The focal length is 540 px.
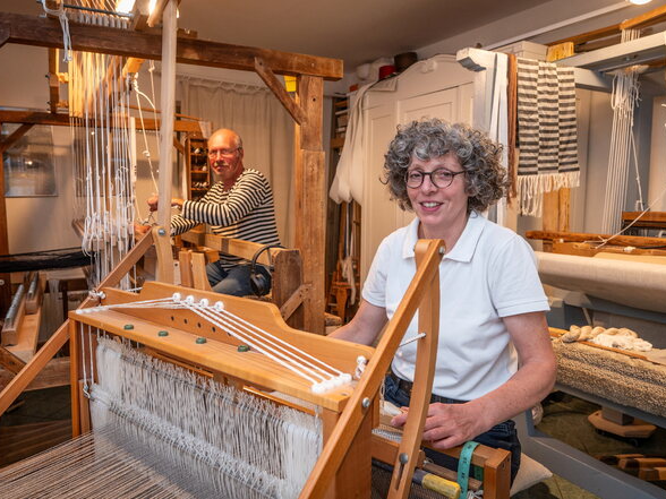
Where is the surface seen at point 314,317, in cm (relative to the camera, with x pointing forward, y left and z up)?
(224, 8, -28)

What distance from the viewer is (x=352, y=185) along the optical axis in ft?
16.8

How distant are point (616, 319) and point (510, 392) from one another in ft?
6.88

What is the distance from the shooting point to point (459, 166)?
53.3 inches

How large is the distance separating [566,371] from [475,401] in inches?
57.9

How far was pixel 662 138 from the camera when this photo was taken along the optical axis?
321cm

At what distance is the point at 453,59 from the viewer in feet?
13.4

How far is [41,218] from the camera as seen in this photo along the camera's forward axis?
450 cm

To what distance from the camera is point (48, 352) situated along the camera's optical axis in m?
1.38

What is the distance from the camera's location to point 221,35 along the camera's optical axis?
4589mm

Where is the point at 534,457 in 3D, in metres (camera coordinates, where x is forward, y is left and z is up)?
(2.30, -0.84, -0.87)

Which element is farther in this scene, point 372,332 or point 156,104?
point 156,104

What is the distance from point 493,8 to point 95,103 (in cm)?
300

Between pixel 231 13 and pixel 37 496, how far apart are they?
12.1 feet

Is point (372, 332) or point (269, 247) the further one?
point (269, 247)

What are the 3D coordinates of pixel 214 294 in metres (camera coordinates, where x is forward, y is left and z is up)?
(1.18, 0.26, -0.10)

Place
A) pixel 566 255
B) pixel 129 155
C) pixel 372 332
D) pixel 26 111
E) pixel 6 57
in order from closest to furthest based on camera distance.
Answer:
pixel 372 332 → pixel 129 155 → pixel 566 255 → pixel 26 111 → pixel 6 57

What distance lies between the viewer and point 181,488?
1100 mm

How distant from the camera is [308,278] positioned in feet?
7.35

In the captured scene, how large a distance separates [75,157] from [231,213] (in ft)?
3.66

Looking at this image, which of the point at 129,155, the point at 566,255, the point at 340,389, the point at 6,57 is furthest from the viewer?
the point at 6,57

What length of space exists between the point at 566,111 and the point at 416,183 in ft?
5.75

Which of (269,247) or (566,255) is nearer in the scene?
(269,247)
